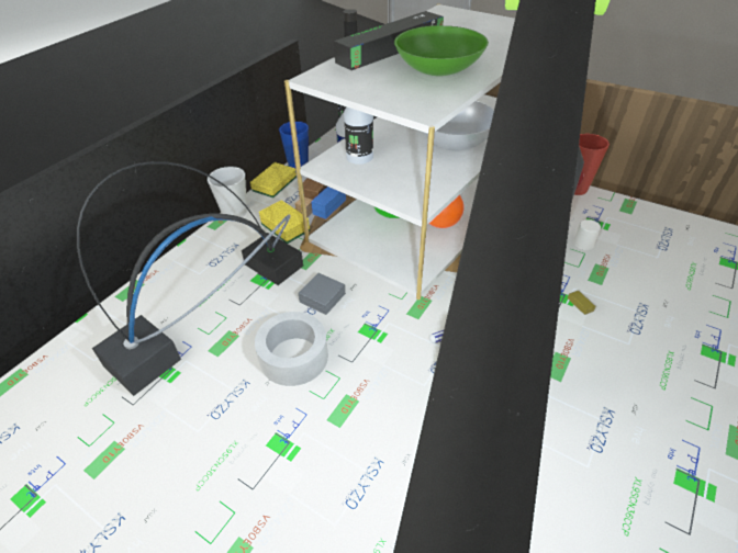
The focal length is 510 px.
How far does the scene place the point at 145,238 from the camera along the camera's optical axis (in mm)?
1115

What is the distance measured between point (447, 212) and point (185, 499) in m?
0.65

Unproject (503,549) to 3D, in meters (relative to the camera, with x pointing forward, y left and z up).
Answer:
(0.199, -0.052, -0.106)

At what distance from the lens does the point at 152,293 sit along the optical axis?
2.994 feet

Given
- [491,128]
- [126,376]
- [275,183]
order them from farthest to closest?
[275,183]
[126,376]
[491,128]

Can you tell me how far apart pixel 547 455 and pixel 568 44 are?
21.16 inches

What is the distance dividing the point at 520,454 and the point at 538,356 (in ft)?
0.15

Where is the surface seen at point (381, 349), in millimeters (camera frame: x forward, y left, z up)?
(816, -20, -117)

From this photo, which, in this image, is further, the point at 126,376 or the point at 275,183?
the point at 275,183

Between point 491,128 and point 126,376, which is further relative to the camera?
point 126,376

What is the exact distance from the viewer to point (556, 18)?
0.34 meters

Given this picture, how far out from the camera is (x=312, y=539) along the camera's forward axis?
2.001 feet

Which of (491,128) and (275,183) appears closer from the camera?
(491,128)

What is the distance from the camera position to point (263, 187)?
111.3cm

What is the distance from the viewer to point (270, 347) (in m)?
0.80

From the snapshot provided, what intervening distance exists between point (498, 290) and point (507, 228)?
0.04 m

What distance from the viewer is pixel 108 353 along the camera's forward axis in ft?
2.46

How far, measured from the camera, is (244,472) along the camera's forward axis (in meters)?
0.67

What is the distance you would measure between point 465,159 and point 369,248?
0.24m

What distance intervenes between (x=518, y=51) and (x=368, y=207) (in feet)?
2.42

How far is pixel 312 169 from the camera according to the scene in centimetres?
89.2

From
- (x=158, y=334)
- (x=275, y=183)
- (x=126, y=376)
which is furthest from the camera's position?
(x=275, y=183)

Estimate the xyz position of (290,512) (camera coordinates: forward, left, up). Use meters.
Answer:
(0.632, 0.099, -0.297)
